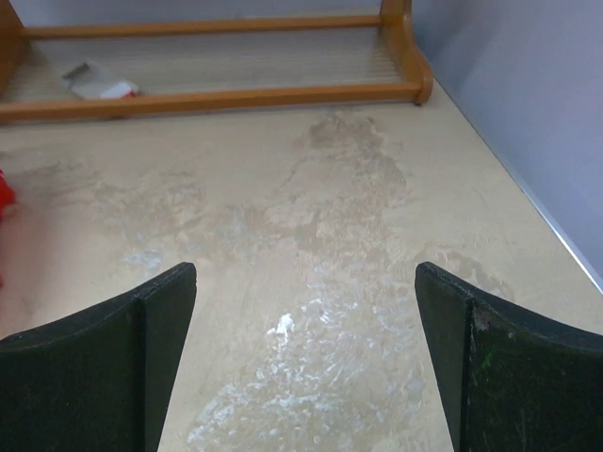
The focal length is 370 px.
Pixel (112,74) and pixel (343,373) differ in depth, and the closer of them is pixel (343,373).
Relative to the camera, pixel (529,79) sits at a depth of 37.5 centimeters.
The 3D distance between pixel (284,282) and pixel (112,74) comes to 34.1 centimeters.
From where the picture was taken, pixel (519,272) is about 29.9 centimeters away.
